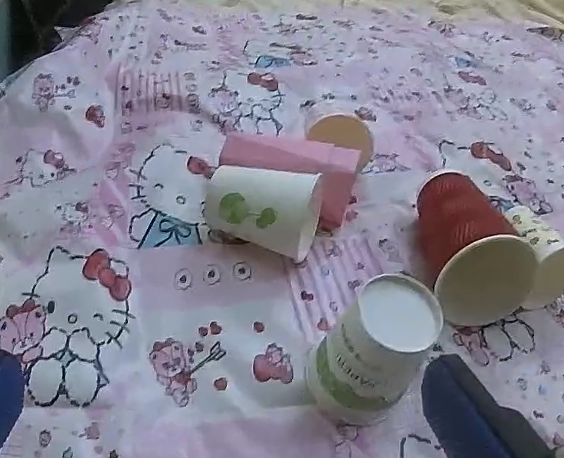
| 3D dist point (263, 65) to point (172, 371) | 464 mm |
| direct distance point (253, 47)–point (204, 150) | 292 mm |
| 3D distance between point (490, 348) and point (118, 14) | 628 mm |
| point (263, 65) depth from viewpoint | 628 mm |
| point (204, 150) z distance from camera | 484 mm |
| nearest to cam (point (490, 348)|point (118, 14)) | point (490, 348) |
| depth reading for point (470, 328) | 350 mm |
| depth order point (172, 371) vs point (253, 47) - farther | point (253, 47) |
